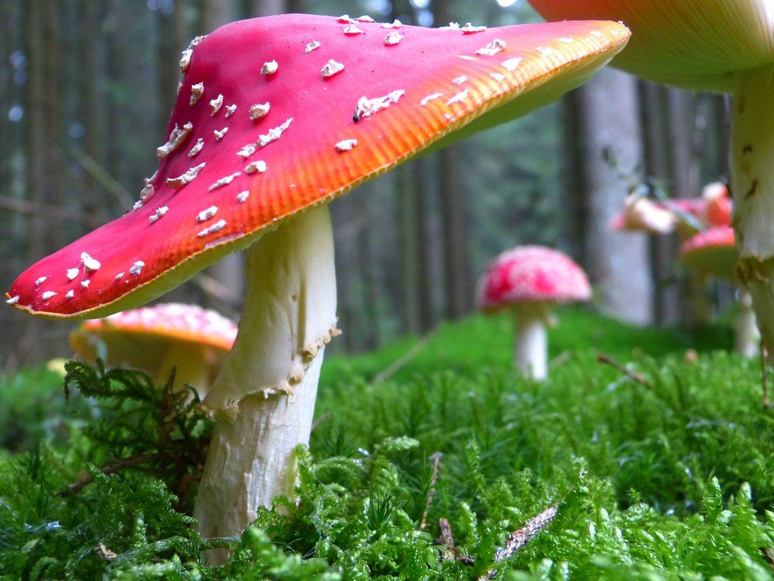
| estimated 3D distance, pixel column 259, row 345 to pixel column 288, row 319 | 1 cm |
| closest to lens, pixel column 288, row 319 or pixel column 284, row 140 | Pixel column 284, row 140 |
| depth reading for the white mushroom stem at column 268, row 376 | 23 cm |
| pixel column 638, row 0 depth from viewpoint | 22 cm |
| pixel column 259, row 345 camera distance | 23 cm |
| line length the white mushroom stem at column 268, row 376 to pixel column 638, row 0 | 14 cm |
